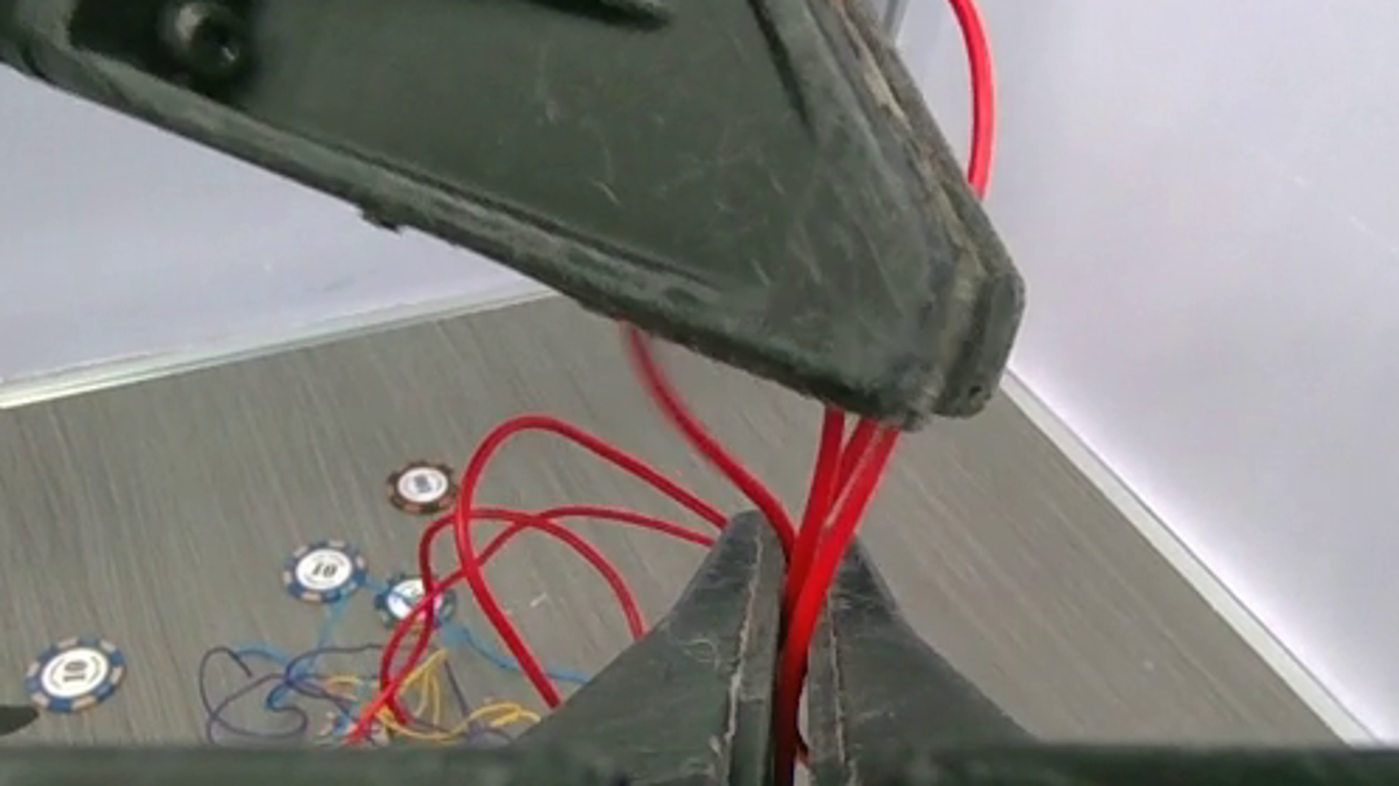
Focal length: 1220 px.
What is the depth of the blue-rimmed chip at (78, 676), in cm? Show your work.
True size ≈ 4.1 cm
Edge pixels: (29, 676), (122, 676)
Size in pixels = 122 - 29 = 93 px
Distance = focal length * true size / size in pixels = 1220 * 4.1 / 93 = 53.8 cm
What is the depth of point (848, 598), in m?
0.115
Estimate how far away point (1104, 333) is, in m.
0.818
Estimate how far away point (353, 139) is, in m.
0.108
